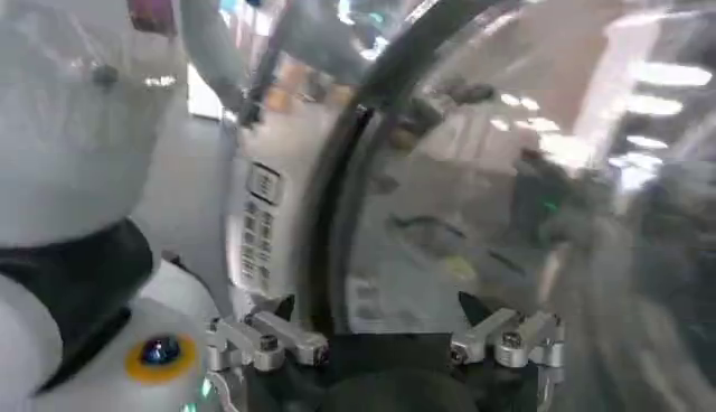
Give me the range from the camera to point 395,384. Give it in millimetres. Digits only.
123

